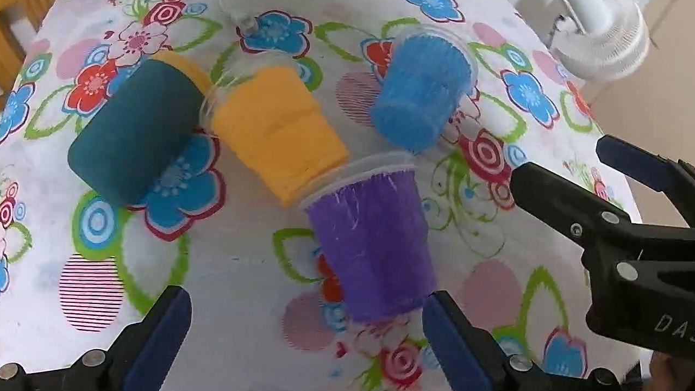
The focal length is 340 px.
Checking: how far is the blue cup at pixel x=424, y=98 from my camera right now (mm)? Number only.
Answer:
211
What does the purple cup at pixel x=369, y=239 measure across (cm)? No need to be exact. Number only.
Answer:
6
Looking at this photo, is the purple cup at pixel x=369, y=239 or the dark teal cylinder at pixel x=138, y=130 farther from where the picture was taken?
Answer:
dark teal cylinder
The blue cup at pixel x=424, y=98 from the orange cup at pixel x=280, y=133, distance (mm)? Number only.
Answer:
103
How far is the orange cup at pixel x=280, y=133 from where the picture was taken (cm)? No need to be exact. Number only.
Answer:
19
